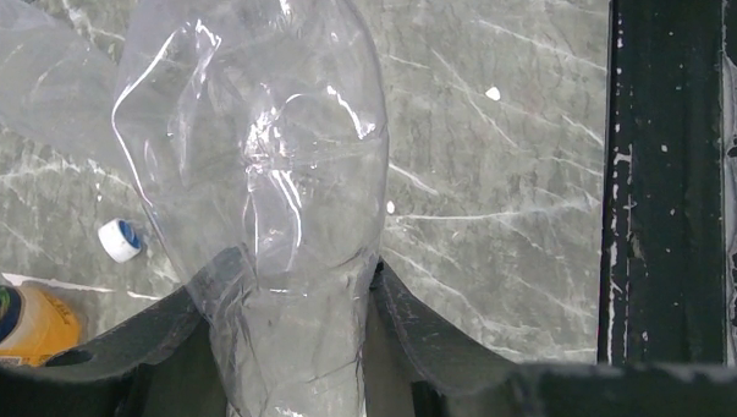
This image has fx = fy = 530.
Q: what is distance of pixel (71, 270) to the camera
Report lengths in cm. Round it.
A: 38 centimeters
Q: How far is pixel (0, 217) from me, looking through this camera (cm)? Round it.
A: 41 centimeters
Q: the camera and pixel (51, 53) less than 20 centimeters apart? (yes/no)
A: no
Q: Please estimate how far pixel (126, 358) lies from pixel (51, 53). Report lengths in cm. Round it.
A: 25 centimeters
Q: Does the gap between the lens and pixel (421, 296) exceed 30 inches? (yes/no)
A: no
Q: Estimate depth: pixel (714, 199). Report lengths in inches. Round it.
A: 13 inches
